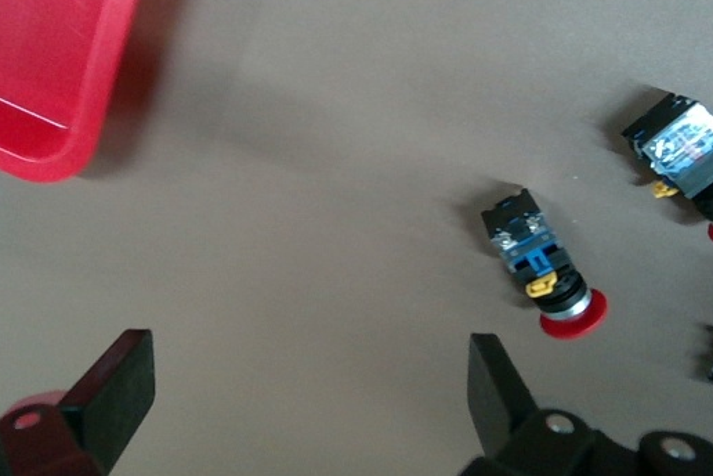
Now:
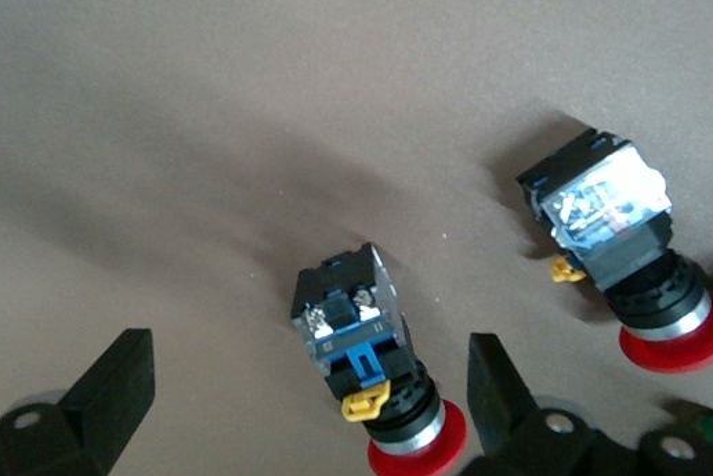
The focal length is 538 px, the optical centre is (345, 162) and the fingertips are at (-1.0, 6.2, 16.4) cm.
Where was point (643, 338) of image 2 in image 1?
out of view
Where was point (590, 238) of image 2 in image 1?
[678, 166]
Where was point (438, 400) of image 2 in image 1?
[585, 285]
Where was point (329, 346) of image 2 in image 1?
[515, 253]
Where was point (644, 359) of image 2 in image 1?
out of view
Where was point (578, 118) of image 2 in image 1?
[660, 87]
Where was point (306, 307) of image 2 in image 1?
[497, 231]
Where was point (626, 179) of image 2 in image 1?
[698, 125]
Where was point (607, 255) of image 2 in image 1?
[690, 175]
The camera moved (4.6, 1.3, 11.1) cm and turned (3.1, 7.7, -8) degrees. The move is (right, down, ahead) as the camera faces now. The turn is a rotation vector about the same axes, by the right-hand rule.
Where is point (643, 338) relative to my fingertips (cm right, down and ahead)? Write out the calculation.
In image 1: out of view, so can't triangulate
Depth ≈ 18.0 cm
Right of the camera ≈ 10.1 cm
Down from the camera ≈ 6.0 cm
Offset = (right, down, depth) − fingertips = (10.1, 6.0, 18.0) − (-1.0, 6.2, 16.4) = (11.1, -0.2, 1.6) cm
If I closed now, would that point be between the fingertips? no
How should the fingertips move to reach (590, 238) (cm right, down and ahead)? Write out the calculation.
In image 1: (678, 166)
Lens distortion: small, but the shift is too small to rely on once the turn is undone
Depth ≈ 16.7 cm
Right of the camera = (x − centre x) × depth ÷ focal length = (590 − 345) × 16.7 ÷ 538 = 7.6 cm
Down from the camera = (y − centre y) × depth ÷ focal length = (238 − 162) × 16.7 ÷ 538 = 2.4 cm
Offset = (right, down, depth) − fingertips = (7.6, 2.4, 16.7) − (-1.0, 6.2, 16.4) = (8.6, -3.8, 0.3) cm
If I closed now, would that point be between the fingertips? no
